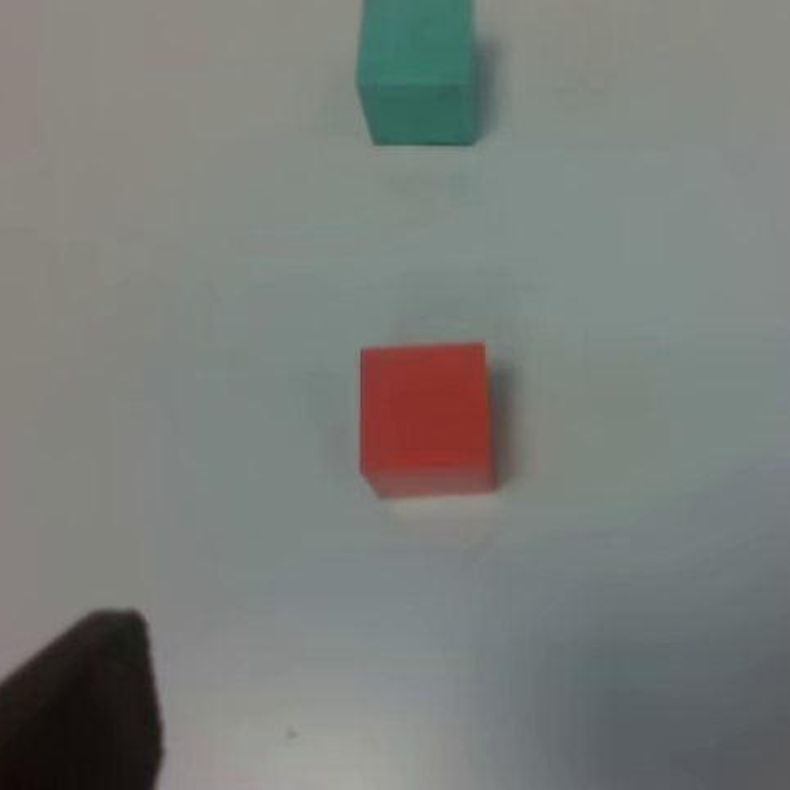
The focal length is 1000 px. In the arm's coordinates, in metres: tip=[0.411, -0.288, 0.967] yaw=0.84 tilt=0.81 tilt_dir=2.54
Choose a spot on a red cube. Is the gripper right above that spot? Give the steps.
Red cube: at (423, 417)
Where the gripper would land: (536, 755)
Error right in the picture ≈ -0.028 m
Error up in the picture ≈ 0.093 m
Picture right, in the arm's axes = (cos(yaw), sin(yaw)) = (cos(0.84), sin(0.84)) = (0.667, 0.745)
Picture up, in the arm's axes = (-sin(yaw), cos(yaw)) = (-0.745, 0.667)
Move = error right * picture right + error up * picture up = -0.028 * (0.667, 0.745) + 0.093 * (-0.745, 0.667) = (-0.088, 0.041) m
Target = tip + move = (0.411, -0.288) + (-0.088, 0.041) = (0.323, -0.247) m
Length of the move = sqrt((-0.088)^2 + 0.041^2) = 0.097 m
Lined up (within 0.02 m)? 0.097 >= 0.02, so no
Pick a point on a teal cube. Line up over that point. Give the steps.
Teal cube: at (418, 69)
Where the gripper would land: (536, 755)
Error right in the picture ≈ -0.031 m
Error up in the picture ≈ 0.228 m
Picture right, in the arm's axes = (cos(yaw), sin(yaw)) = (cos(0.84), sin(0.84)) = (0.667, 0.745)
Picture up, in the arm's axes = (-sin(yaw), cos(yaw)) = (-0.745, 0.667)
Move = error right * picture right + error up * picture up = -0.031 * (0.667, 0.745) + 0.228 * (-0.745, 0.667) = (-0.191, 0.129) m
Target = tip + move = (0.411, -0.288) + (-0.191, 0.129) = (0.220, -0.159) m
Length of the move = sqrt((-0.191)^2 + 0.129^2) = 0.230 m
Lined up already (within 0.02 m)? 0.230 >= 0.02, so no
